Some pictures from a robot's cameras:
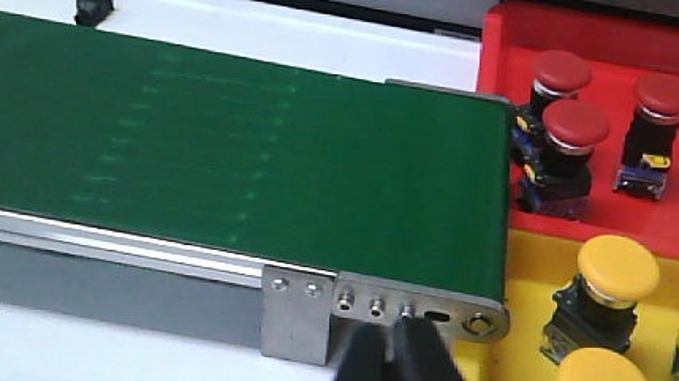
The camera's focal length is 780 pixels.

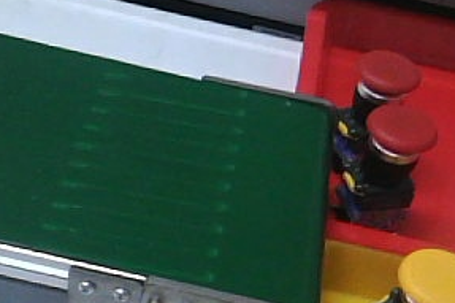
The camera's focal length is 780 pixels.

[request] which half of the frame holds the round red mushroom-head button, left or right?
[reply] Right
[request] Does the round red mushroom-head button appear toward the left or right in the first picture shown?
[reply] Right
